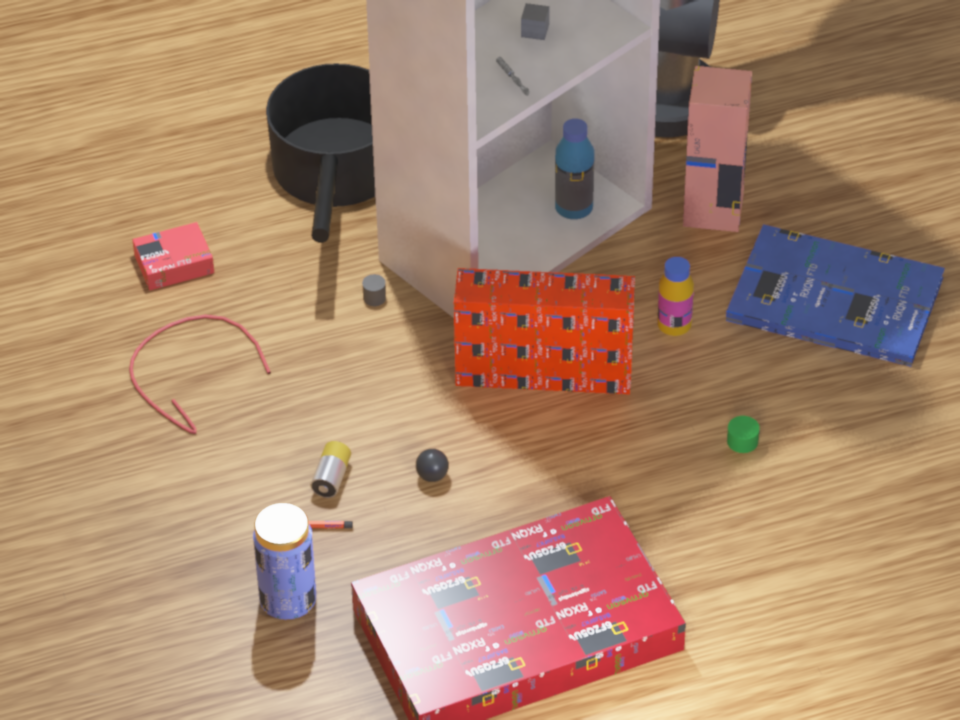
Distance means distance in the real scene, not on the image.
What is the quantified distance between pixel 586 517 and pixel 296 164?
0.673 meters

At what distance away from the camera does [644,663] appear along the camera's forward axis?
3536 mm

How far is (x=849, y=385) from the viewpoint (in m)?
3.821

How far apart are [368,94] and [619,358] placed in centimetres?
56.9

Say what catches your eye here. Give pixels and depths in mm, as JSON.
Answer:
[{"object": "box", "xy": [543, 330], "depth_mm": 3744}, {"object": "pot", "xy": [323, 139], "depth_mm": 4120}]

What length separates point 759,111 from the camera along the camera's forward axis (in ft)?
13.627

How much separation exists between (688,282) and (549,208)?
26.7 cm

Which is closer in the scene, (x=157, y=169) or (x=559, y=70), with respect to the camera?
(x=559, y=70)

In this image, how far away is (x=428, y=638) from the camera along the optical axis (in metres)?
3.502

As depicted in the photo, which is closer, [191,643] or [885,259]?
[191,643]

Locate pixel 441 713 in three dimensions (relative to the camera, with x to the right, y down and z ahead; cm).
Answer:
(-4.2, 38.4, 344.5)

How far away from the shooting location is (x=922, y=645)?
11.653ft

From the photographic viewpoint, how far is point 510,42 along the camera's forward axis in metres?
3.785

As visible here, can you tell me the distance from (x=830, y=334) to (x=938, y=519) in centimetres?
29.9

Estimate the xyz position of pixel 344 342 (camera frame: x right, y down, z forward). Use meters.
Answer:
(-0.166, -0.021, 3.879)

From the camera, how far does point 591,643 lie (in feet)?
11.466

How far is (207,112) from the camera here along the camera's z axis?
4163 millimetres

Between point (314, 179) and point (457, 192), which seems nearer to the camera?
point (457, 192)
